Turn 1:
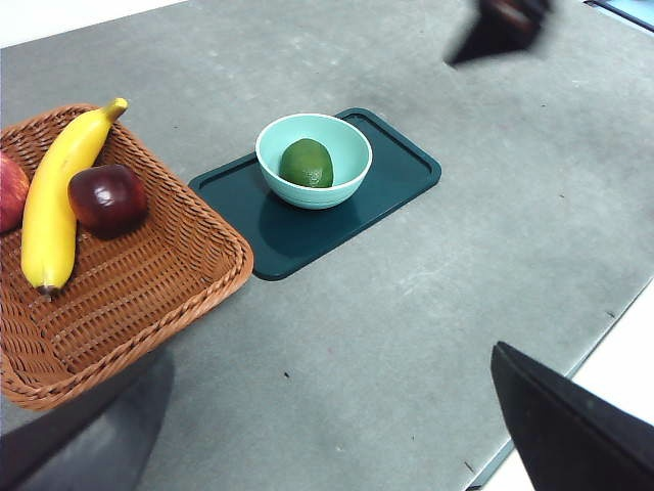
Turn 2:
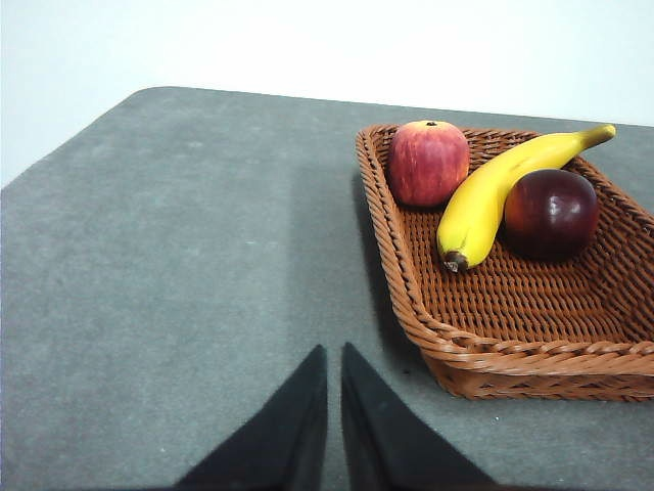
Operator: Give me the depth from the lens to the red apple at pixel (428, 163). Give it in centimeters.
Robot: About 37.2cm.
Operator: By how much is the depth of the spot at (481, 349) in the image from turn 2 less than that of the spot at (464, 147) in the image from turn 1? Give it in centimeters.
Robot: 39.0cm.
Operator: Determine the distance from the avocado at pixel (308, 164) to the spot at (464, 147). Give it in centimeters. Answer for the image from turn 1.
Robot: About 23.0cm.
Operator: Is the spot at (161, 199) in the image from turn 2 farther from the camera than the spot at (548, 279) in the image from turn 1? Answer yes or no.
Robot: No.
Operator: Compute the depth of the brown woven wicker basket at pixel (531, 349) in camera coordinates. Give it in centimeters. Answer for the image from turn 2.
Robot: About 20.6cm.
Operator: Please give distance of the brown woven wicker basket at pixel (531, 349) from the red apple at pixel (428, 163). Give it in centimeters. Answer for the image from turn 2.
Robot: About 20.1cm.
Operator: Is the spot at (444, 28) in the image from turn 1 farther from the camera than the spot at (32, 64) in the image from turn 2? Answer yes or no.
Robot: Yes.
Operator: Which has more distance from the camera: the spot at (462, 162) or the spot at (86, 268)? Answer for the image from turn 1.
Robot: The spot at (462, 162).
